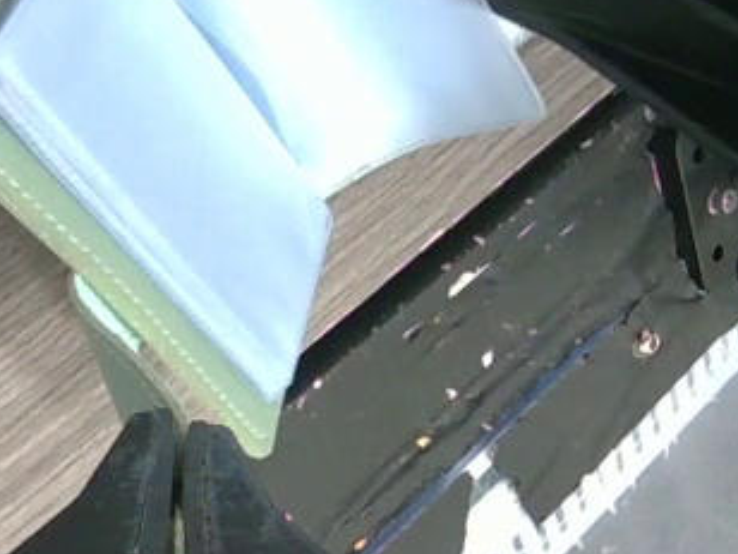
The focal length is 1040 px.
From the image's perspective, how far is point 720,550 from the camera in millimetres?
446

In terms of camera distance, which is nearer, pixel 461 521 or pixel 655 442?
pixel 461 521

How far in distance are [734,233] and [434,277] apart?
139mm

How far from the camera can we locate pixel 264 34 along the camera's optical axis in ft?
0.764

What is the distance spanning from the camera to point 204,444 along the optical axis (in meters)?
0.129

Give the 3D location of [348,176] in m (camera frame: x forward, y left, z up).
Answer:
(0.263, 0.006, 0.025)

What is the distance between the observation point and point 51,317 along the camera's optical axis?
22.6 centimetres

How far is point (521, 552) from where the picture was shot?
0.357 meters

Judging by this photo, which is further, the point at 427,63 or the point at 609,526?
the point at 609,526

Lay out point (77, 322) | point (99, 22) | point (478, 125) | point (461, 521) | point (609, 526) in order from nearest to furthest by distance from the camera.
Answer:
point (99, 22)
point (77, 322)
point (478, 125)
point (461, 521)
point (609, 526)

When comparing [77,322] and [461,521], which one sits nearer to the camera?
[77,322]

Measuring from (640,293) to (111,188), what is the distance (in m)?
0.235

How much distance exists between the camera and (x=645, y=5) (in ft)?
0.666

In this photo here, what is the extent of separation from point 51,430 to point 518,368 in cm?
16.2

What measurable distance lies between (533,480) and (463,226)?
0.093 meters

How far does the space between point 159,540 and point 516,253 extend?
244mm

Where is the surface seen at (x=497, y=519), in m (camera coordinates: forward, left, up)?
(0.344, -0.040, -0.079)

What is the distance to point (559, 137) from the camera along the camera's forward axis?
1.113 feet

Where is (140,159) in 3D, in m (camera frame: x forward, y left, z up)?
(0.195, 0.044, 0.022)

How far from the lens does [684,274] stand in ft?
1.275

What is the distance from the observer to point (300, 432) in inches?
11.17

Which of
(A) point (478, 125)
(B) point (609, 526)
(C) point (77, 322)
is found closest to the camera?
(C) point (77, 322)

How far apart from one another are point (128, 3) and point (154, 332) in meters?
0.067
